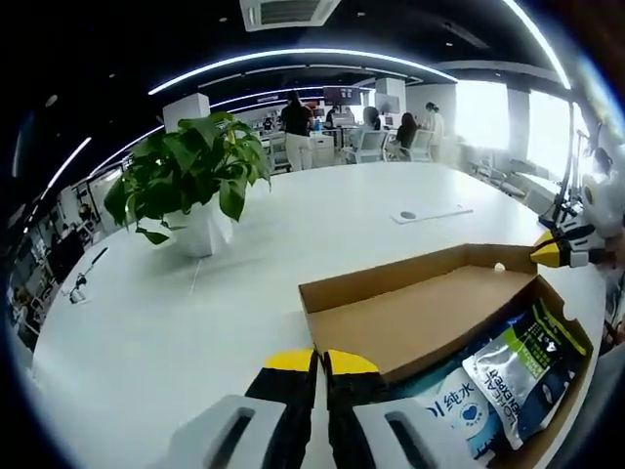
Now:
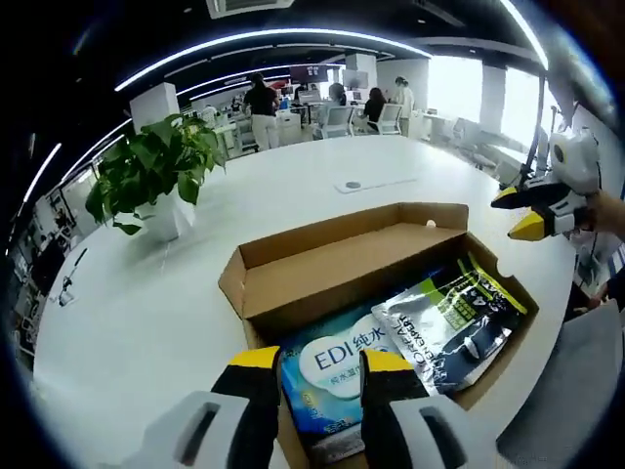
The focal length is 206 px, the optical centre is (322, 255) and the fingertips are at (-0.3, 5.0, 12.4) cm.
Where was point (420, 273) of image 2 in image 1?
[503, 322]
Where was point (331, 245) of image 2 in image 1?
[403, 290]
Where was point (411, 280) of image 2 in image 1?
[496, 330]
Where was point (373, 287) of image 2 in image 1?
[463, 340]
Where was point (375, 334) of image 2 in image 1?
[465, 391]
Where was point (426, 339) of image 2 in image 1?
[512, 391]
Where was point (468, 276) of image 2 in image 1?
[540, 322]
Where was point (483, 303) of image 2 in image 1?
[555, 349]
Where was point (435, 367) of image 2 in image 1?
[518, 417]
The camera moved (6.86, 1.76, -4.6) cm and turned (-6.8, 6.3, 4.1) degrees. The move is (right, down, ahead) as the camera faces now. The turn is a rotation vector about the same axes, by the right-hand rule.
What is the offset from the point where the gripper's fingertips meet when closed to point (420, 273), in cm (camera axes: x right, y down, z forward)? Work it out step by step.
Same point in image 1: (503, 322)
Lens distortion: too large to triangulate
Depth by eye ≈ 23.4 cm
Right of the camera ≈ 12.1 cm
Down from the camera ≈ 2.2 cm
From the fingertips = (right, down, depth) − fingertips = (12.1, 2.2, 23.4) − (-0.3, 5.0, 12.4) = (12.4, -2.8, 11.0) cm
Is that point where the fingertips would close? no
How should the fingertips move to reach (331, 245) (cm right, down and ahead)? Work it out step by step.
Same point in image 1: (403, 290)
Lens distortion: too large to triangulate
Depth by eye ≈ 32.4 cm
Right of the camera = (x − centre x) × depth / focal length = (331 − 322) × 32.4 / 206 = 1.4 cm
Down from the camera = (y − centre y) × depth / focal length = (245 − 255) × 32.4 / 206 = -1.6 cm
From the fingertips = (right, down, depth) − fingertips = (1.4, -1.6, 32.4) − (-0.3, 5.0, 12.4) = (1.7, -6.6, 20.0) cm
Is that point where the fingertips would close? no
